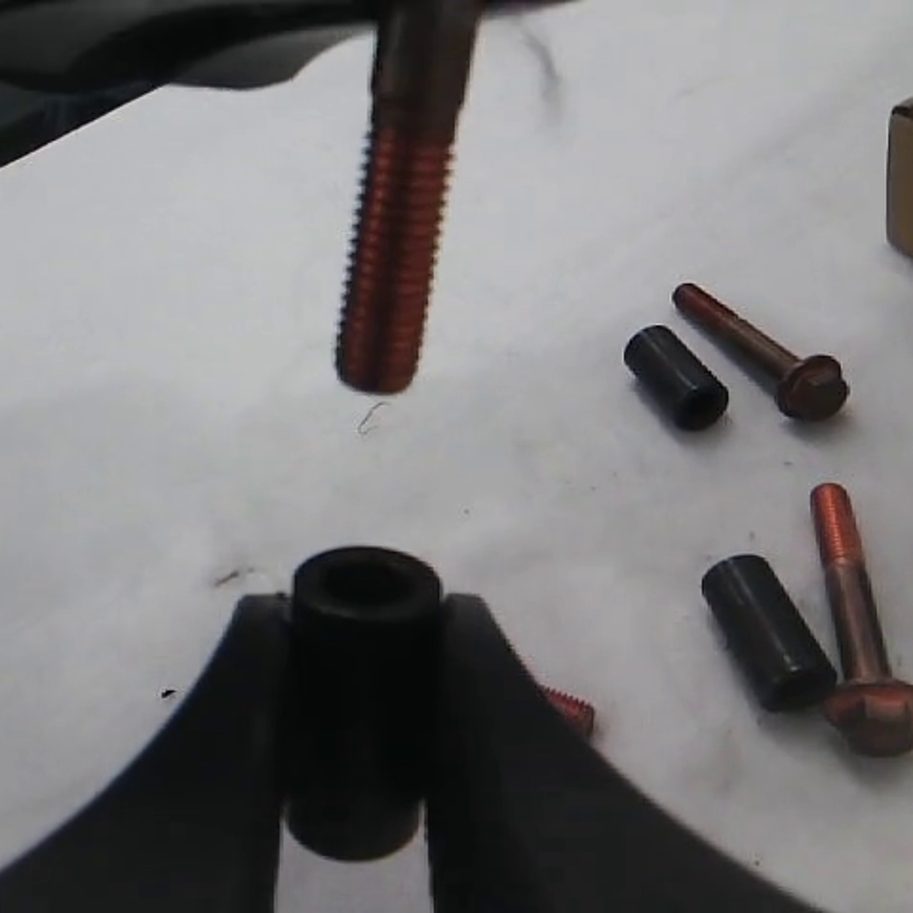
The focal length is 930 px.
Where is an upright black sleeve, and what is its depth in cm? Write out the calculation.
Position in the image: (364, 689)
Edge pixels: (355, 861), (369, 545)
Apparent span = √((369 - 355)² + (861 - 545)²) = 316 px
Actual span ≈ 3.5 cm
Depth = focal length × actual span / apparent span = 930 × 3.5 / 316 = 10.3 cm
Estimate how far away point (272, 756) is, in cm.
8.1
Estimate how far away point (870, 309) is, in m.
0.302
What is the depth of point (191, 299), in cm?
42.4
